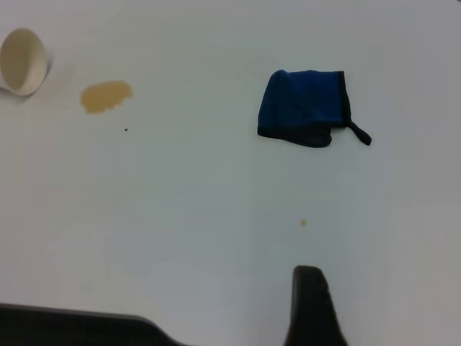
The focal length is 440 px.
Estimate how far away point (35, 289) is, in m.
0.473
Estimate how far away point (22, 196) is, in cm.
53.5
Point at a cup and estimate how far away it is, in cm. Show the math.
Location: (23, 62)
Edge pixels: (25, 28), (25, 95)
Span in pixels = 95 - 28 = 67 px
Physical span ~ 9.1 cm
Distance = focal length * physical span / span in pixels = 440 * 9.1 / 67 = 59.8 cm
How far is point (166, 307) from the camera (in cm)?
46.2
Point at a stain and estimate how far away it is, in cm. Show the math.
Location: (106, 95)
Edge pixels: (81, 104), (131, 87)
Span in pixels = sqrt((131 - 81)**2 + (104 - 87)**2) = 53 px
Physical span ~ 7.4 cm
Distance = focal length * physical span / span in pixels = 440 * 7.4 / 53 = 61.4 cm
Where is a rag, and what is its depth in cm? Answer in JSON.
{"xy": [302, 107], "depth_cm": 59.9}
